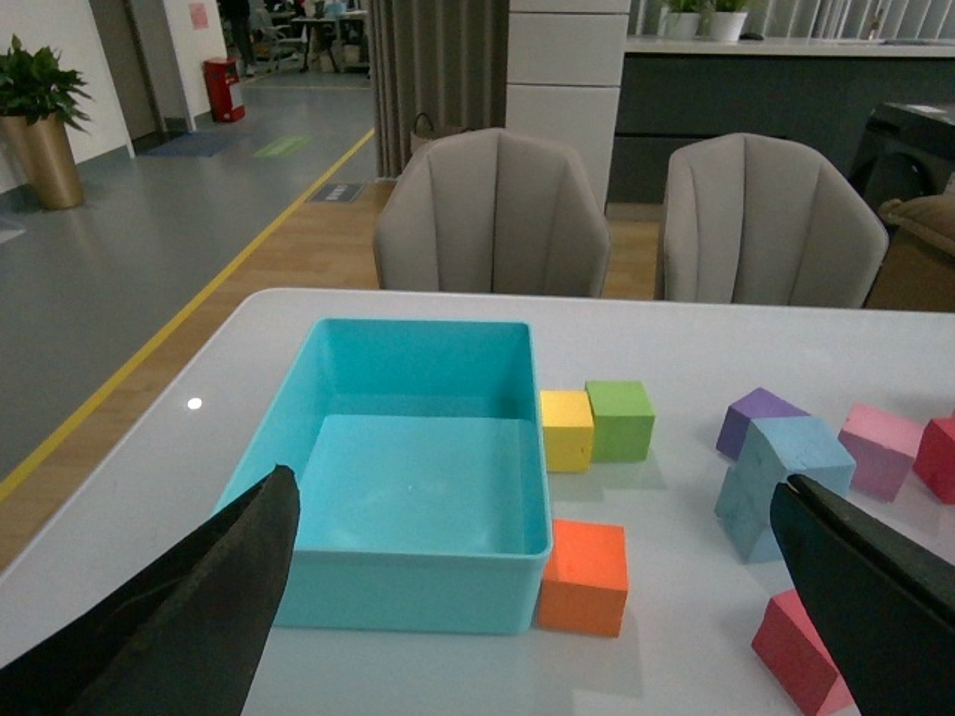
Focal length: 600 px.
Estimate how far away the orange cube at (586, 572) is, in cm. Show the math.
Real size ≈ 7.8 cm
Opposite edges: (579, 631), (592, 524)
Apparent size = sqrt((592 - 579)^2 + (631 - 524)^2) = 108 px
Depth = focal length * real size / apparent size = 600 * 7.8 / 108 = 43.3 cm
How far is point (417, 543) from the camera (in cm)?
51.6
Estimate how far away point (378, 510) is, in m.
0.547
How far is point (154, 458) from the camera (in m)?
0.609
